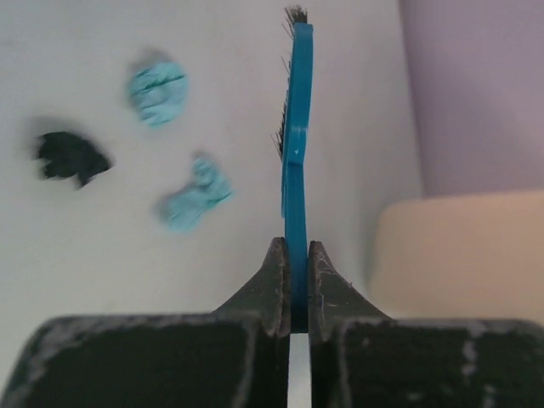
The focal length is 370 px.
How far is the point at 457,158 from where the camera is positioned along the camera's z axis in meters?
0.641

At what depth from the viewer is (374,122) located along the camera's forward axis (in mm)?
568

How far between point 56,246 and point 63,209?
0.028 m

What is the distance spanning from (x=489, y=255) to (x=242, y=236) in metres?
0.295

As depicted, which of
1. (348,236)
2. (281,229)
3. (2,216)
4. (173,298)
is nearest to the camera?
(2,216)

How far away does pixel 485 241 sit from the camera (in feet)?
1.390

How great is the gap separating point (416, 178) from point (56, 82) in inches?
22.18

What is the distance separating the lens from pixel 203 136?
37.2cm

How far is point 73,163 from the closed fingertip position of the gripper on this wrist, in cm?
21.7

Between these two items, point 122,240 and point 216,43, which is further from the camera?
point 216,43

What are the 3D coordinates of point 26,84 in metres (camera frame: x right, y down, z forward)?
(-0.176, -0.086, 0.281)

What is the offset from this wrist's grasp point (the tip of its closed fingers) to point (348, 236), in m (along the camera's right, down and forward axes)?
(0.097, 0.029, 0.369)

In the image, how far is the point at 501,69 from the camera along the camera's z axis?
55.5 centimetres

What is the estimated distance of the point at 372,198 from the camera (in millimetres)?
559

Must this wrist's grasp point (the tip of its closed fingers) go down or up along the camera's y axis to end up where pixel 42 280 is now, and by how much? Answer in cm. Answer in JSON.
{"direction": "down", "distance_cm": 3.8}

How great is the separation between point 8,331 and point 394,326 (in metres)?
0.317

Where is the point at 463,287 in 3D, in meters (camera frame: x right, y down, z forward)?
(0.237, 0.104, 0.429)

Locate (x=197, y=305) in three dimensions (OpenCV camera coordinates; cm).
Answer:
(-7.2, 9.9, 36.5)

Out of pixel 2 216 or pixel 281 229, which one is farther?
pixel 281 229

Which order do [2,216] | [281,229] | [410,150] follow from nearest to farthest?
[2,216] < [281,229] < [410,150]

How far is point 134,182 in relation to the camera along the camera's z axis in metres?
0.329

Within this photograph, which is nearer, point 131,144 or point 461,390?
point 461,390

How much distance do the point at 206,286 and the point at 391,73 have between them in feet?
1.531

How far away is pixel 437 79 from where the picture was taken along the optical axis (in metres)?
0.638

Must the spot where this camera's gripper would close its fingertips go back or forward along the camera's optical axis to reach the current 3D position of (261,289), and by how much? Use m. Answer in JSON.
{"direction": "back", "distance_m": 0.056}

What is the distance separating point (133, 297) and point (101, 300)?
26mm

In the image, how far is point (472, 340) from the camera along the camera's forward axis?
3.2cm
